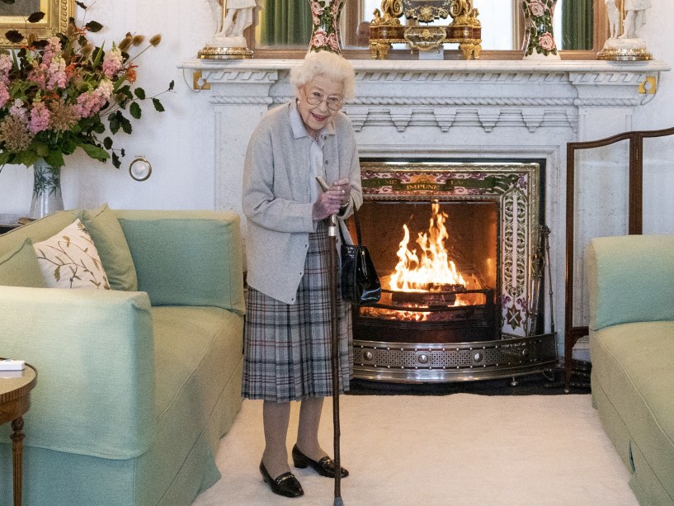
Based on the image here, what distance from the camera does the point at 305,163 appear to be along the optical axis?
118 inches

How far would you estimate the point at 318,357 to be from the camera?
3076 millimetres

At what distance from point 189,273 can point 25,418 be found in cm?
144

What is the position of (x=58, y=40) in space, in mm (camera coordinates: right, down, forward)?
(-1200, -916, 4124)

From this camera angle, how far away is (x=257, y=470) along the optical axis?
3313 millimetres

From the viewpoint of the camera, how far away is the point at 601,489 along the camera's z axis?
3.15 metres

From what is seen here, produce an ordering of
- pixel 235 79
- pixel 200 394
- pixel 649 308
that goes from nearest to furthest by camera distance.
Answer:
1. pixel 200 394
2. pixel 649 308
3. pixel 235 79

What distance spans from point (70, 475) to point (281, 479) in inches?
34.5

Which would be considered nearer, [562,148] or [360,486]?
[360,486]

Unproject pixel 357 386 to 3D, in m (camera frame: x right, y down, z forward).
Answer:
(0.09, 0.60, 4.34)

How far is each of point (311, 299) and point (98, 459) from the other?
35.7 inches

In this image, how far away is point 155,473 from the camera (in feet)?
8.28

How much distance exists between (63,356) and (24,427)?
0.76ft

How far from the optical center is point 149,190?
4650mm

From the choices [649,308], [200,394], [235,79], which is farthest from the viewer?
[235,79]

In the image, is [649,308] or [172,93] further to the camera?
[172,93]

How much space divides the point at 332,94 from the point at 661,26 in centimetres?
233

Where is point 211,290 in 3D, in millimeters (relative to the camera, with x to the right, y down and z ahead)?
(-494, 149, 3778)

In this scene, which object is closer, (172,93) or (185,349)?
(185,349)

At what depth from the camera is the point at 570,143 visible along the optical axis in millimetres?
4269

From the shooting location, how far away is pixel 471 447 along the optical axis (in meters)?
3.53

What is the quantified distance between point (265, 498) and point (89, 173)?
86.2 inches

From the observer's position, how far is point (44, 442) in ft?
7.79
